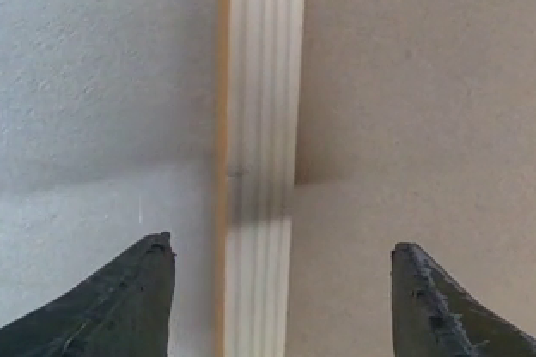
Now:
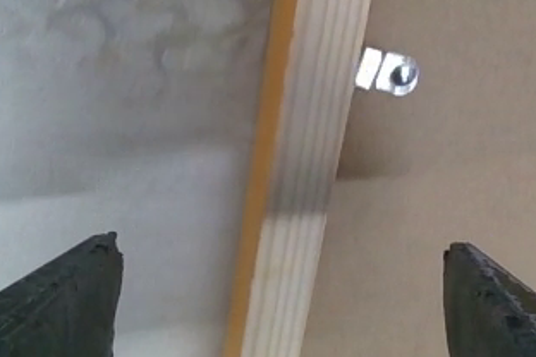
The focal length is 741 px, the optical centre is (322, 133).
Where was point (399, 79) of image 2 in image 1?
moved
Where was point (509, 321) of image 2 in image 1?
on the gripper
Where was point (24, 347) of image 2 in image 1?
on the gripper
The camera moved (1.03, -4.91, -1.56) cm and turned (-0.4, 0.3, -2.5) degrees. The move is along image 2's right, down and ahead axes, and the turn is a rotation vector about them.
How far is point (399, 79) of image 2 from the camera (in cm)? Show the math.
Match in image 1: it moved, so can't triangulate
Depth by eye ≈ 16.6 cm
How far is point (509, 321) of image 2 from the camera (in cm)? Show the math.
Match in image 1: it moves with the camera, so can't triangulate
Depth by eye ≈ 10.0 cm
